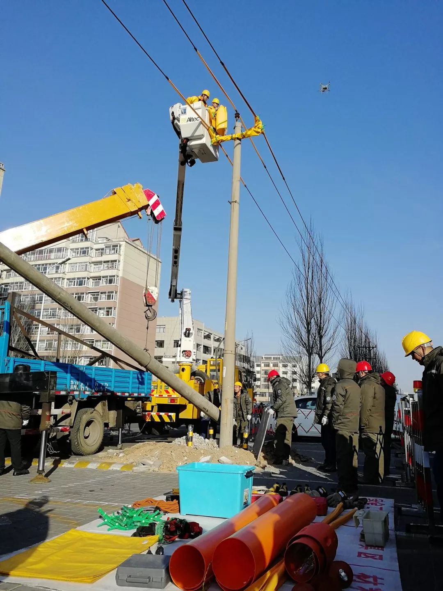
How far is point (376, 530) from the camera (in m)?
4.500
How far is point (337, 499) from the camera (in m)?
5.957
